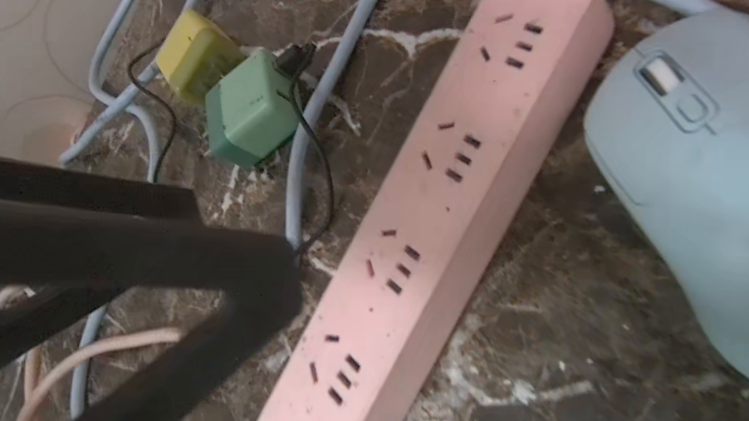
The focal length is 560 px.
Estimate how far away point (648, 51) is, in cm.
17.4
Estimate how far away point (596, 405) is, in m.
0.176
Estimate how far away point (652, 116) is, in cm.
15.8
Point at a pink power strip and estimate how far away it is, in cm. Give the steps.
Position in the image: (537, 36)
Edges: (353, 240), (466, 302)
Size in the image = √((466 - 353)² + (302 - 240)²) = 129 px
Physical size ≈ 4.8 cm
Depth = focal length · physical size / size in the image = 560 · 4.8 / 129 = 20.8 cm
